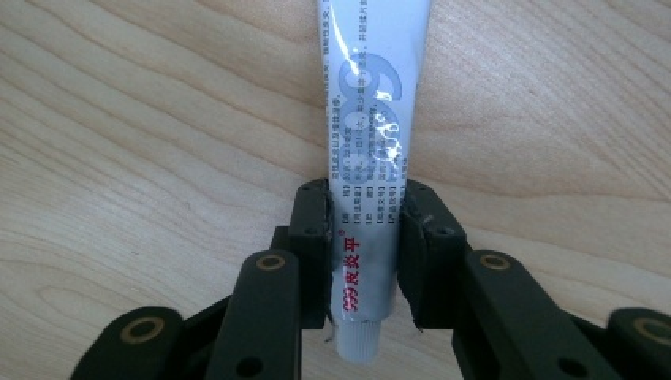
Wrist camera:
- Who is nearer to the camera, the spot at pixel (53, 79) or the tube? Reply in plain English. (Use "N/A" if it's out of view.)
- Pretty sure it's the tube.
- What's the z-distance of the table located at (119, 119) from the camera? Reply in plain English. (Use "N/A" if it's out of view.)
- 10.1 centimeters, roughly.
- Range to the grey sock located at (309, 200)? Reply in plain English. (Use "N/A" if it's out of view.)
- N/A
